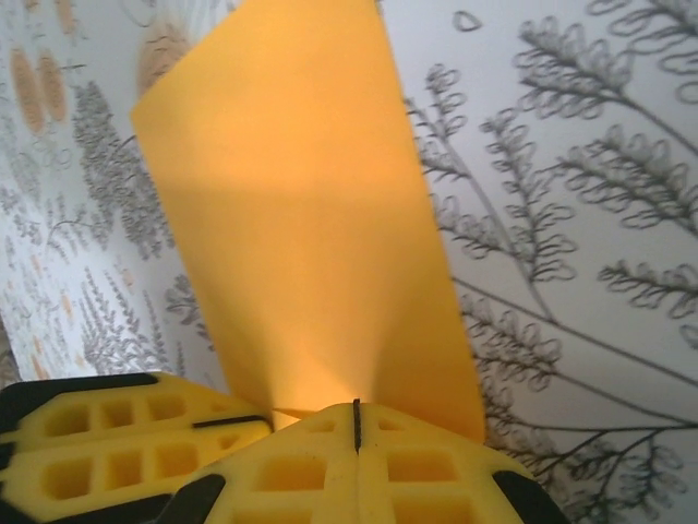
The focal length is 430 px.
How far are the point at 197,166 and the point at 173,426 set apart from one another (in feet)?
0.240

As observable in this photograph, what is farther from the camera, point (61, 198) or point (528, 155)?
point (61, 198)

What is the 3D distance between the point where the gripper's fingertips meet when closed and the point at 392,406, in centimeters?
0.8

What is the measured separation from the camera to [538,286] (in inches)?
2.58

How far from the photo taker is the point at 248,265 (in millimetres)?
117

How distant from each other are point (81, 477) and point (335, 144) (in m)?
0.099

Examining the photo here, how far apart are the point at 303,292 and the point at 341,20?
5.9cm

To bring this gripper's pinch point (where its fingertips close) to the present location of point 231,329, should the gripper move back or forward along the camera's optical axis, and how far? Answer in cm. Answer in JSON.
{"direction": "forward", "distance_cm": 4.0}

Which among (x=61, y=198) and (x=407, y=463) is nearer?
(x=407, y=463)

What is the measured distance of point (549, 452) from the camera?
0.235ft

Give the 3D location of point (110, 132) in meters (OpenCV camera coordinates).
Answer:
(-0.090, -0.048, 0.157)

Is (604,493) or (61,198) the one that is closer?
(604,493)

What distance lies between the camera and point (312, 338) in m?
0.106

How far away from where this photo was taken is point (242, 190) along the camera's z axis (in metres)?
0.110

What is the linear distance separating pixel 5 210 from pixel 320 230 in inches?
13.77

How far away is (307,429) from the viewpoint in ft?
0.255

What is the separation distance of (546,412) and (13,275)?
1.508 feet

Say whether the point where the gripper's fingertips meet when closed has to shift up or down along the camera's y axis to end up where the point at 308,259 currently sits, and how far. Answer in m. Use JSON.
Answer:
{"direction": "up", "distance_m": 0.036}

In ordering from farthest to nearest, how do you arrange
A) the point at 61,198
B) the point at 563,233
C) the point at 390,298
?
the point at 61,198 → the point at 390,298 → the point at 563,233

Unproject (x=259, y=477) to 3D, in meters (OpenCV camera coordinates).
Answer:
(-0.015, 0.034, 0.067)

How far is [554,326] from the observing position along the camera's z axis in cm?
6.6

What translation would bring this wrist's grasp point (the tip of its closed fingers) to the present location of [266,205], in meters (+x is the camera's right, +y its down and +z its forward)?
(-0.022, -0.049, 0.012)

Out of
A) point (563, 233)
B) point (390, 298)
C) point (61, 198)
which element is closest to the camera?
point (563, 233)

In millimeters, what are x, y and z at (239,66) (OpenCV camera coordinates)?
(-26, -45, 98)

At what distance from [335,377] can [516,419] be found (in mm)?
45

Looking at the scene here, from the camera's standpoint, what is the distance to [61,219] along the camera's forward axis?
22.9 centimetres

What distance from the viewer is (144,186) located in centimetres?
14.9
